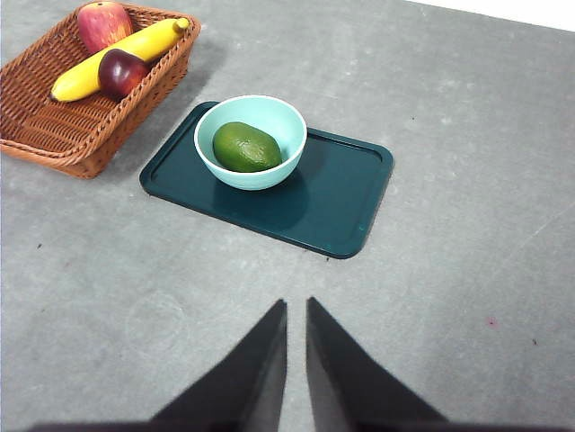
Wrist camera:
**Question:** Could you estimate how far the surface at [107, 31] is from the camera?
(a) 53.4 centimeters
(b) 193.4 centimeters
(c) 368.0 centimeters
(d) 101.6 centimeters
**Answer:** a

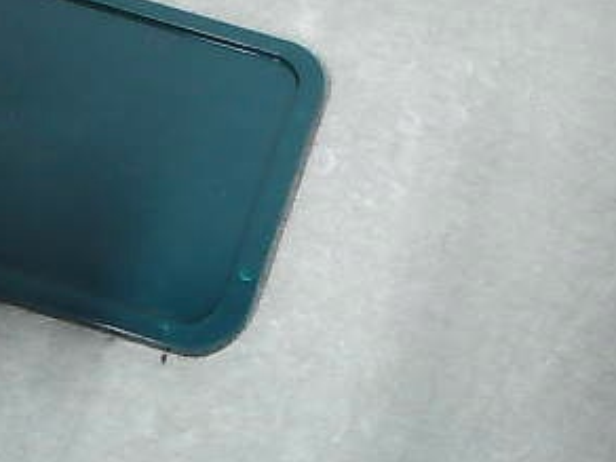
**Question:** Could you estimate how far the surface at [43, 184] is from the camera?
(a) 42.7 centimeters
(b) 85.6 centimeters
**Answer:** a

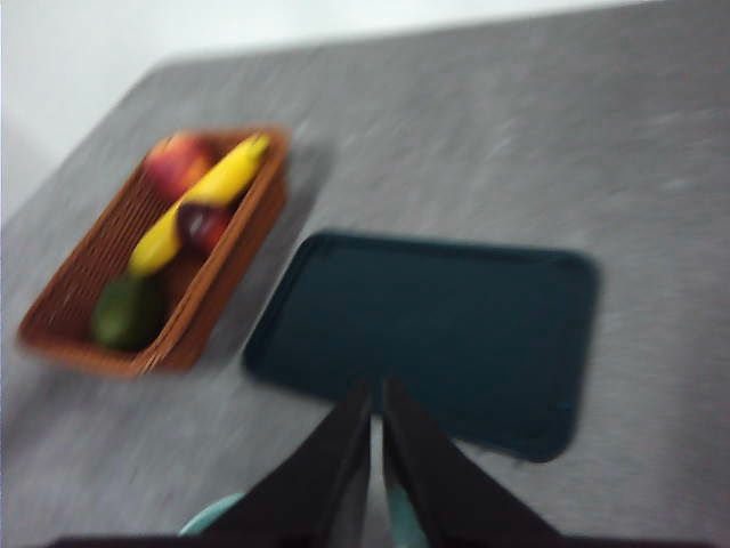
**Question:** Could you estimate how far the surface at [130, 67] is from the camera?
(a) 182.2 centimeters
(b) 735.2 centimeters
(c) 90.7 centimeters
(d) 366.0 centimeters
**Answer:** c

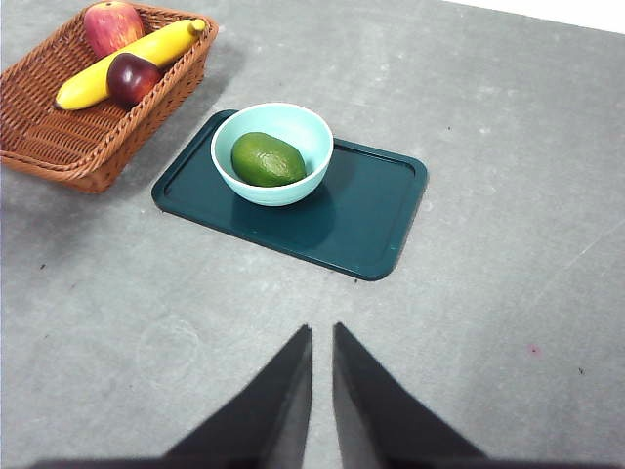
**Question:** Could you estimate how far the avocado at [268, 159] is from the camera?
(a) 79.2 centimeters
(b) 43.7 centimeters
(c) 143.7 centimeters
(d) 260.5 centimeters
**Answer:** b

